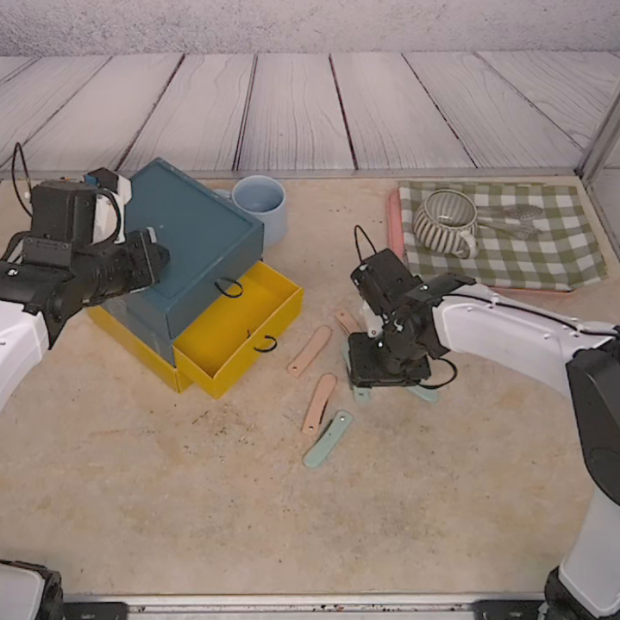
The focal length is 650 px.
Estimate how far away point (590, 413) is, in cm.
50.2
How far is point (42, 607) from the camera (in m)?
0.65
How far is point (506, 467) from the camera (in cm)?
87.9
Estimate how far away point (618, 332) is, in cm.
53.0
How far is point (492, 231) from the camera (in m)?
1.13
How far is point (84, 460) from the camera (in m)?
0.89
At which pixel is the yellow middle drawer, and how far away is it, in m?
(242, 334), 0.850 m
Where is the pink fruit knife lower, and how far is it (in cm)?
(323, 391), 94.1 cm
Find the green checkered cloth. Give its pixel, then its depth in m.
(532, 234), 1.112 m
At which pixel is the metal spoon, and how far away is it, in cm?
(525, 222), 115.3 cm
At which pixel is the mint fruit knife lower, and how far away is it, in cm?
(344, 420), 91.5 cm
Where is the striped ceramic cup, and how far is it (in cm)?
(446, 220), 114.2 cm
